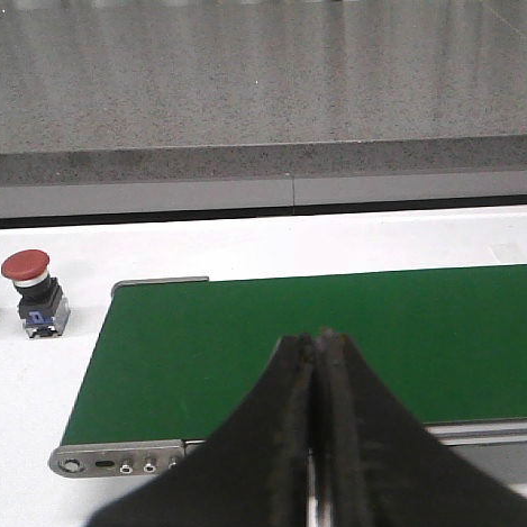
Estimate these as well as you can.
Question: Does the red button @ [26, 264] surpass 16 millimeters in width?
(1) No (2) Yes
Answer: (2) Yes

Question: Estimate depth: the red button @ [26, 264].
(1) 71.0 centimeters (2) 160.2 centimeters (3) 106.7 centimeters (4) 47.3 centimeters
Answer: (4) 47.3 centimeters

